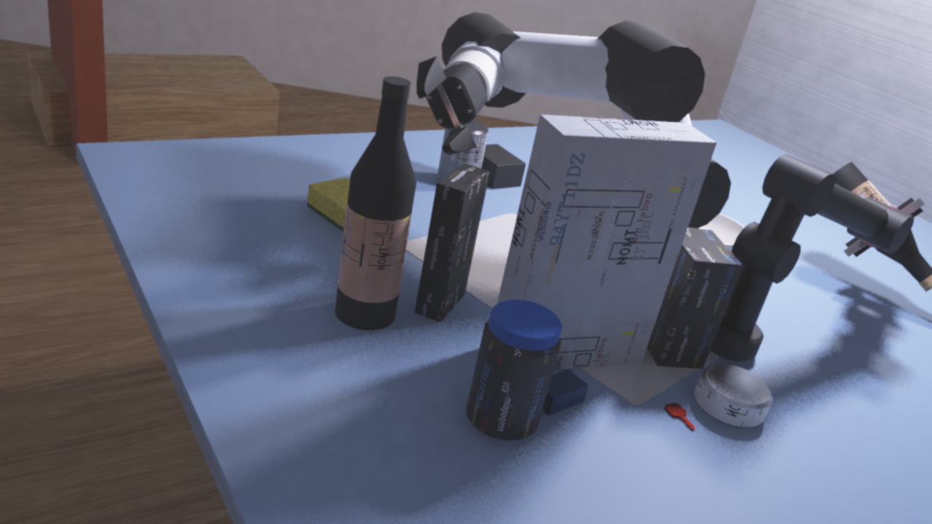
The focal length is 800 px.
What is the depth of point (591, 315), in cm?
94.6
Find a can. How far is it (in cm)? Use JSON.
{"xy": [733, 396], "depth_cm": 93.0}
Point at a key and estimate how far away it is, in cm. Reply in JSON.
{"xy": [678, 413], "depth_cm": 93.7}
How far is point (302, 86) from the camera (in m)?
3.92
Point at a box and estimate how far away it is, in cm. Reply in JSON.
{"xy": [694, 301], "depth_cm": 97.6}
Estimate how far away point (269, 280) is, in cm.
103.8
